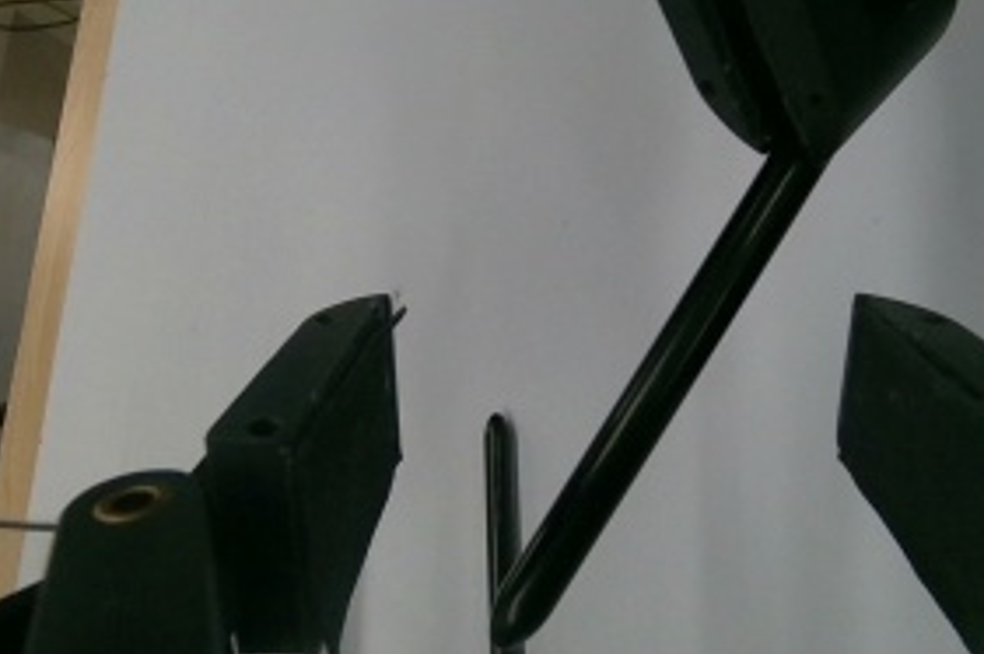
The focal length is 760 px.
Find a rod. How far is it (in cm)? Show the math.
Position in the image: (530, 592)
Opposite edges: (498, 644), (801, 157)
Size in pixels = sqrt((801 - 498)**2 + (644 - 157)**2) = 574 px
Physical size ~ 7.6 cm
Distance = focal length * physical size / size in pixels = 760 * 7.6 / 574 = 10.1 cm
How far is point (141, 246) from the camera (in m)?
0.361
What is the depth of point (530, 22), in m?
0.252
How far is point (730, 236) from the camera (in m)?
0.102
